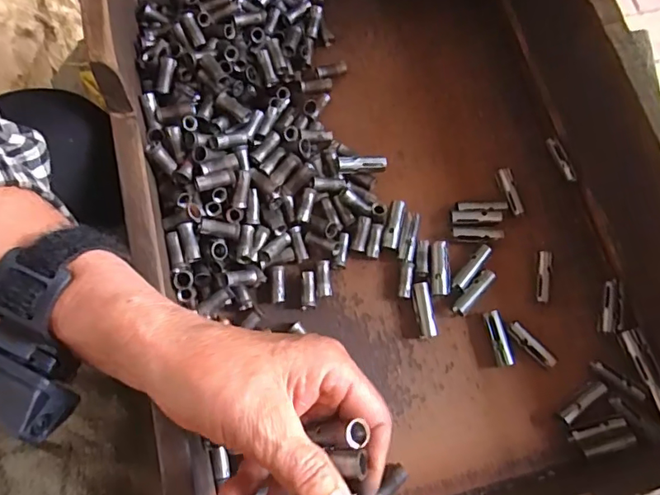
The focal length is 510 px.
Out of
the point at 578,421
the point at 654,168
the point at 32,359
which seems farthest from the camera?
the point at 654,168

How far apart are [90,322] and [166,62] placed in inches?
7.97

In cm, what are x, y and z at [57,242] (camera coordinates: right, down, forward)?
(-13.3, -0.3, 25.4)

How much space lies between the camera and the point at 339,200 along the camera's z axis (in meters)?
0.36

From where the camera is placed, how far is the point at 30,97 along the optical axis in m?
0.34

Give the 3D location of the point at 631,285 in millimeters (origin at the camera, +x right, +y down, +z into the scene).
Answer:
(215, 27, 358)

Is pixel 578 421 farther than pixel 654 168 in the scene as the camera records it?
No

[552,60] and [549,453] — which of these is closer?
[549,453]

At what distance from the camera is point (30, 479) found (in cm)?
31.4

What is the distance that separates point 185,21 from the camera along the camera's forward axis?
0.38 meters

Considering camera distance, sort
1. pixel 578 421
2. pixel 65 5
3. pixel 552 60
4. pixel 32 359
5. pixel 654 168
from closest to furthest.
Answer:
pixel 32 359
pixel 578 421
pixel 654 168
pixel 552 60
pixel 65 5

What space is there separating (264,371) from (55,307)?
10.4 cm

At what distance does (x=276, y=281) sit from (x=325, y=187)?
0.248 ft

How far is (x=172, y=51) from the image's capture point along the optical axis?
365 mm

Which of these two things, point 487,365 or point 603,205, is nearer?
point 487,365

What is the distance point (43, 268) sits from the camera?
0.24m

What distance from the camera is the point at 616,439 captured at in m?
0.32

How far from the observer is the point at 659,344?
0.34 m

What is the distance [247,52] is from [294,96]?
4.8 centimetres

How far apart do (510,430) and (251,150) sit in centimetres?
25.6

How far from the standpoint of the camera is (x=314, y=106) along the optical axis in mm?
382

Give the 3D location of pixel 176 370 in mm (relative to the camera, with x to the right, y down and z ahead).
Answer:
(-66, 53, 225)

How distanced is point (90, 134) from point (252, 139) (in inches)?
4.25
